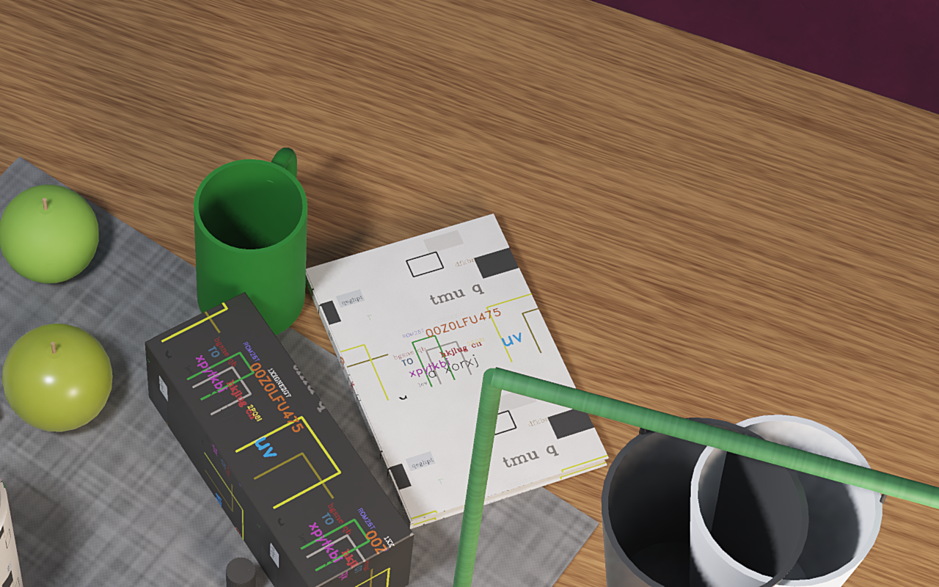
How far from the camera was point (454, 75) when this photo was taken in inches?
71.59

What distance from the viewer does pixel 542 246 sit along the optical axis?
5.737 feet

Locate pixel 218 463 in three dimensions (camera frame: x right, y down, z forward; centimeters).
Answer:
(-15.2, 10.2, 158.2)

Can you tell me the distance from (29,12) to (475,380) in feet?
1.390

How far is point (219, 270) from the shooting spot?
162.9 centimetres

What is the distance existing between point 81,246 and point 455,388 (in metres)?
0.254

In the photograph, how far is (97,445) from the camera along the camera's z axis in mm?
1644

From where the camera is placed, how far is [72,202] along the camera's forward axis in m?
1.674

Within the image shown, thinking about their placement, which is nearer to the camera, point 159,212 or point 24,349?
point 24,349

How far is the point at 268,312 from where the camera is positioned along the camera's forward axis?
5.470 feet

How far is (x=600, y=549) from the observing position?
64.28 inches

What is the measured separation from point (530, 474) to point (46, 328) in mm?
314

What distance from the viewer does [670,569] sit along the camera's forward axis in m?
1.235

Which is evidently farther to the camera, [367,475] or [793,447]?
[367,475]

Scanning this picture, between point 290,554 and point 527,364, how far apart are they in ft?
0.760

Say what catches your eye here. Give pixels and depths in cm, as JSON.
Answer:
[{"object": "box", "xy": [274, 453], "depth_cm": 157.0}, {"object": "cap", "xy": [240, 573], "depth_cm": 157.9}]

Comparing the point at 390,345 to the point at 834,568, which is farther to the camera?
the point at 390,345

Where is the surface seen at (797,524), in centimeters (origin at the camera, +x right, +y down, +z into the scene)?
(14.4, 10.2, 115.7)
